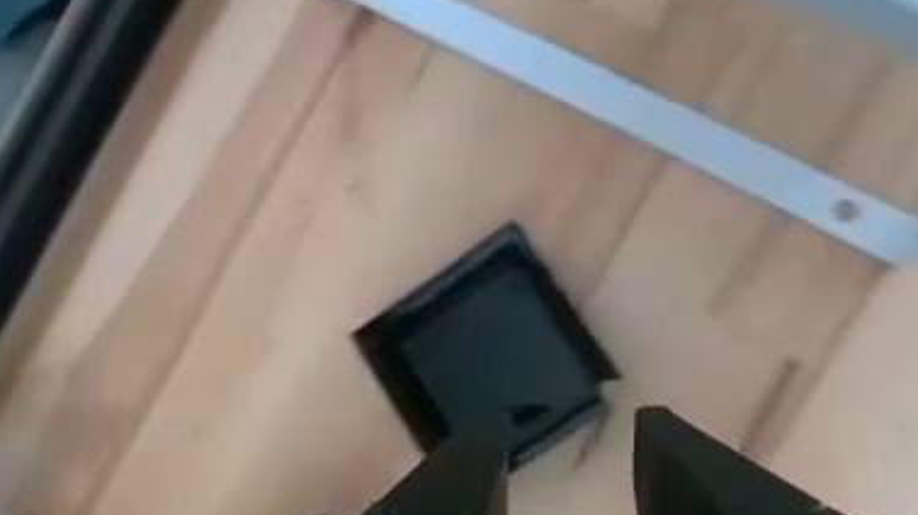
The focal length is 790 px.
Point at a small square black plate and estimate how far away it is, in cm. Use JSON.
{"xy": [486, 355], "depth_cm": 24.2}
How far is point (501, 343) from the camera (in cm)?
24.1
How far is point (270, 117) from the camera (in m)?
0.27
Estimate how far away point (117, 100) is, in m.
0.28
